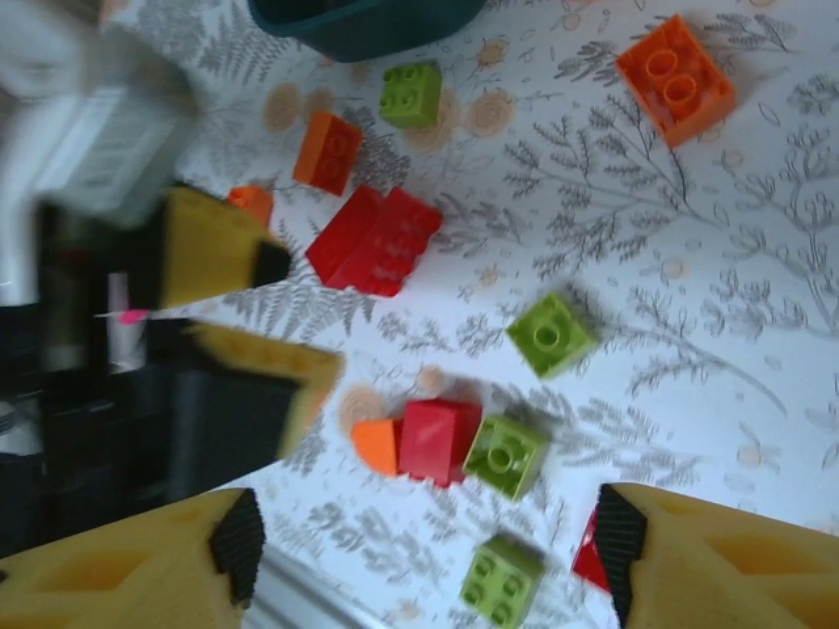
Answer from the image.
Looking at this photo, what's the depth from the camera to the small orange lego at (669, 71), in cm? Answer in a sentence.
In this image, the depth of the small orange lego at (669, 71) is roughly 22.9 centimeters.
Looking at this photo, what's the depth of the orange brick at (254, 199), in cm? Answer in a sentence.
In this image, the depth of the orange brick at (254, 199) is roughly 38.6 centimeters.
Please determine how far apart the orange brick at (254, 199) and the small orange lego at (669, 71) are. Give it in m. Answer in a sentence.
Measured in 3D, the distance from the orange brick at (254, 199) to the small orange lego at (669, 71) is 0.286 meters.
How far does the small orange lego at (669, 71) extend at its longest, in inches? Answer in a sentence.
Taking its longest dimension, the small orange lego at (669, 71) measures about 2.0 inches.
